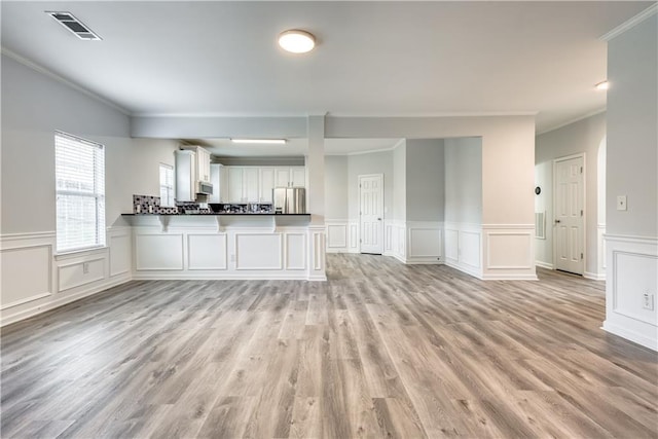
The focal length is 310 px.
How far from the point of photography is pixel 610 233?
8.89 feet

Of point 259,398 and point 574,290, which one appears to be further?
point 574,290

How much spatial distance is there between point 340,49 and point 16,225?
3542 millimetres

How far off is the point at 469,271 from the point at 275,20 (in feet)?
15.5

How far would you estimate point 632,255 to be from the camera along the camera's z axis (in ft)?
8.24

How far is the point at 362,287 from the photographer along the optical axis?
4.41 meters

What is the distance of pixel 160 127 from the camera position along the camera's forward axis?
15.6 feet

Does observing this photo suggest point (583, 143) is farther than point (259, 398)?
Yes

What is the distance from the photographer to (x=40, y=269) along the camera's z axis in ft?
10.6

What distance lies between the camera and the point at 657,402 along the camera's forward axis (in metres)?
1.68

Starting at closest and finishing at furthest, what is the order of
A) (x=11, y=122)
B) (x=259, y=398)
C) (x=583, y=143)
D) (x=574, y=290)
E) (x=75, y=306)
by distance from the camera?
1. (x=259, y=398)
2. (x=11, y=122)
3. (x=75, y=306)
4. (x=574, y=290)
5. (x=583, y=143)

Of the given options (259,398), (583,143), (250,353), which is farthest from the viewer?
(583,143)

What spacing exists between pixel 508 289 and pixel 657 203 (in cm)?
218

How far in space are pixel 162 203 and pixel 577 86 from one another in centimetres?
662

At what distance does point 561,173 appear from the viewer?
18.0 ft

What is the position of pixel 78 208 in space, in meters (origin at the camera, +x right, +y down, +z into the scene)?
(-3.13, -0.14, 3.84)

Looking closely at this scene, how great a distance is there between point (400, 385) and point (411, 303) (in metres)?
1.80

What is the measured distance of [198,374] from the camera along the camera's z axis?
1.99m

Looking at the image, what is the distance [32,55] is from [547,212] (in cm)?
771

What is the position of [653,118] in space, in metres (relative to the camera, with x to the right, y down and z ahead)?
(2.48, -0.77, 2.35)

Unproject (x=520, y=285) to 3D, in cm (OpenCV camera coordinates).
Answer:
(277, 95, 444)

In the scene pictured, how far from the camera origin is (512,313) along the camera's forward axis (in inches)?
127

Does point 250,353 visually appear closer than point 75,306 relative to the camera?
Yes
